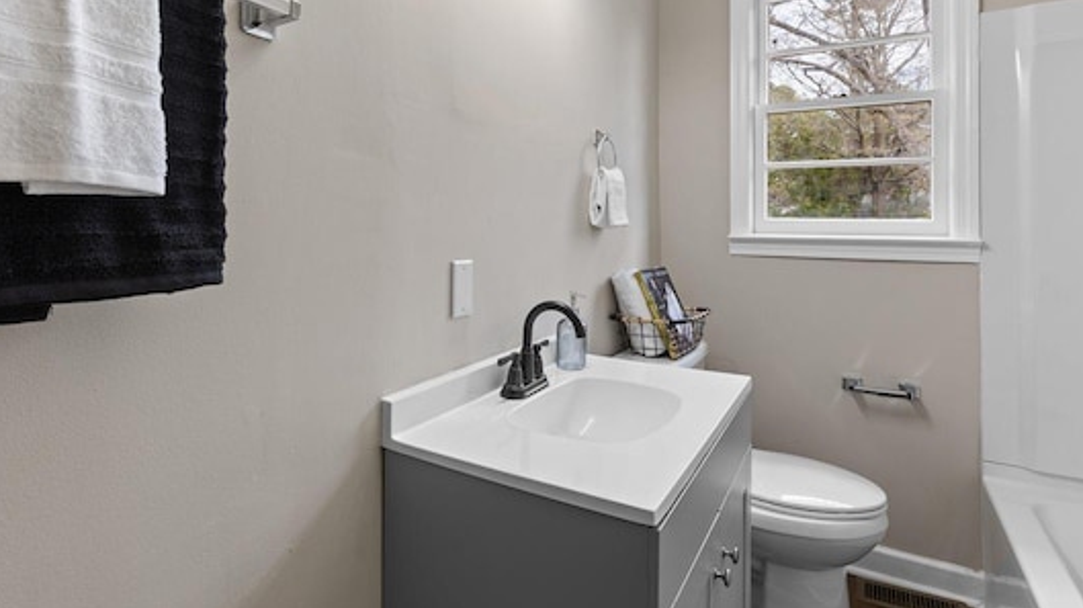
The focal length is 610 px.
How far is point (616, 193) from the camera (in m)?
1.888
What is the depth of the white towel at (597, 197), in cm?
182.4
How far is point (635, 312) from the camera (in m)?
1.995
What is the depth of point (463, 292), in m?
1.286
